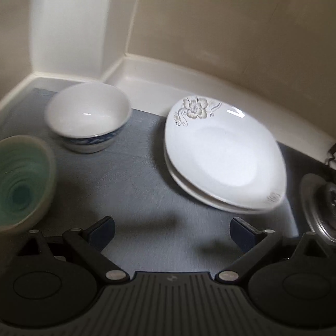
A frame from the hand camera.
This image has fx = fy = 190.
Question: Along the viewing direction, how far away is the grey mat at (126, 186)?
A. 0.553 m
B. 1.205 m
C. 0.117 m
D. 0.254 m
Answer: D.

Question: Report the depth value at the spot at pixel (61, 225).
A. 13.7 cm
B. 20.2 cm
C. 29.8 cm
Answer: B.

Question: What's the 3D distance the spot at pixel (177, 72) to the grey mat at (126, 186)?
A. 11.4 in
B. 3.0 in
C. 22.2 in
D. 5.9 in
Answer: A.

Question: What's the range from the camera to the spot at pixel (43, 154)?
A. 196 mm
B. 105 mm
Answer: A.

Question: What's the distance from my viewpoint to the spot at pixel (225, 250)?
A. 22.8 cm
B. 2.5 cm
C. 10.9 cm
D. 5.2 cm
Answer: A.

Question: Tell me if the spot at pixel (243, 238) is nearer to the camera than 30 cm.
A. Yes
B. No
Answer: A.

